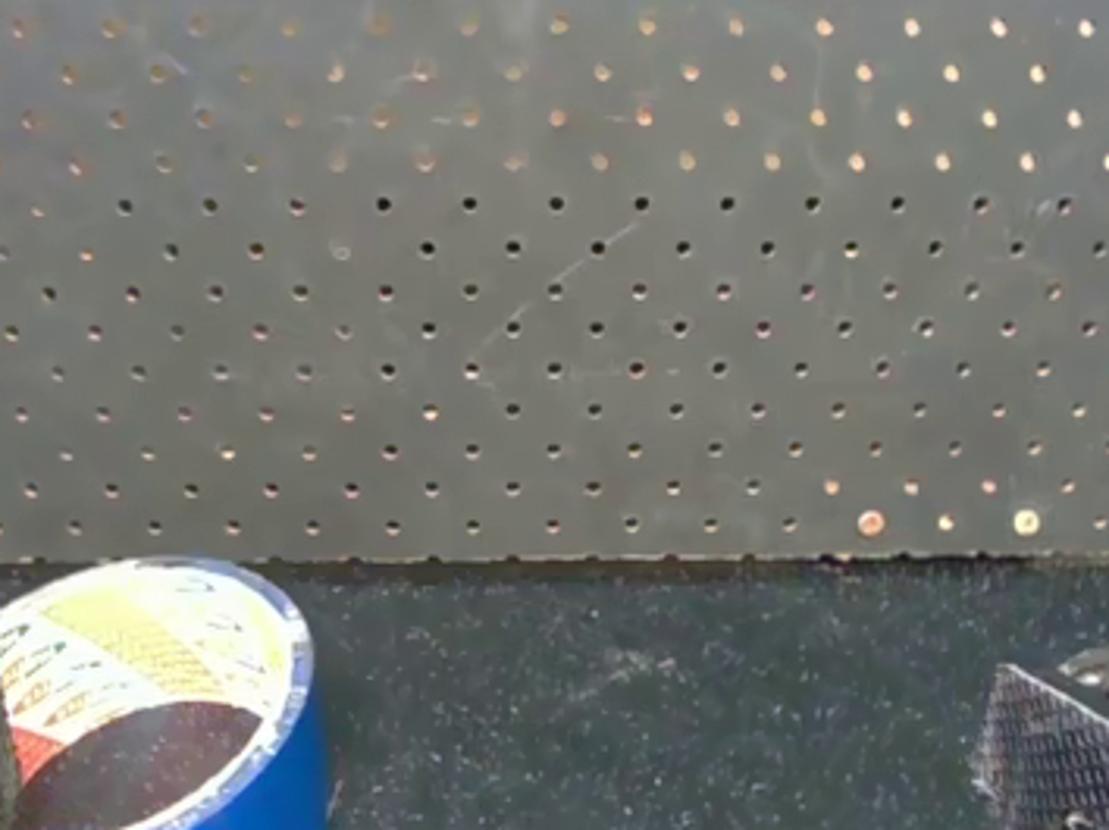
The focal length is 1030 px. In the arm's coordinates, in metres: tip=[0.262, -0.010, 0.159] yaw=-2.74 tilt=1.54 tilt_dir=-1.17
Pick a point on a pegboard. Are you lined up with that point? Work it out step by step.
Pegboard: pixel (505, 208)
Where the gripper would land if lowered straight down: below the picture
Gap right in the picture ≈ -0.003 m
Gap up in the picture ≈ 0.218 m
Picture right, in the arm's axes = (cos(yaw), sin(yaw)) = (cos(-2.74), sin(-2.74)) = (-0.920, -0.391)
Picture up, in the arm's axes = (-sin(yaw), cos(yaw)) = (0.391, -0.920)
Move = gap right × picture right + gap up × picture up = -0.003 × (-0.920, -0.391) + 0.218 × (0.391, -0.920) = (0.088, -0.199) m
New position = tip + move = (0.262, -0.010) + (0.088, -0.199) = (0.350, -0.209) m
Distance to move = √(0.088² + (-0.199)²) = 0.218 m
Lined up (within 0.02 m)? 0.218 ≥ 0.02, so no
